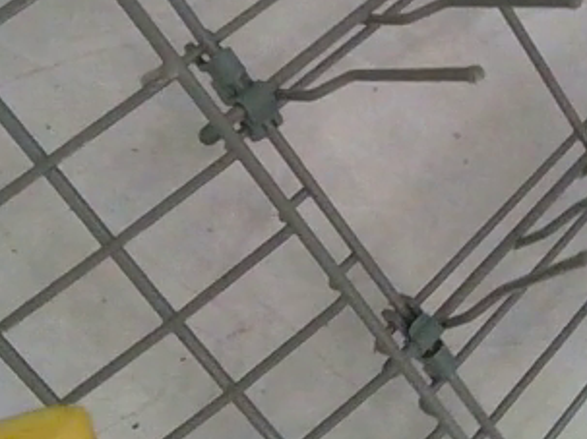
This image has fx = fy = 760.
The camera sees pixel (x=541, y=223) at a depth of 13.2 inches.
Relative to the camera, pixel (x=467, y=53) is deeper than pixel (x=92, y=155) by 2.3 inches.
Relative to the camera, pixel (x=456, y=207) sits at a depth of 12.5 inches.
By my estimate, pixel (x=572, y=401) is 13.5 inches from the camera.
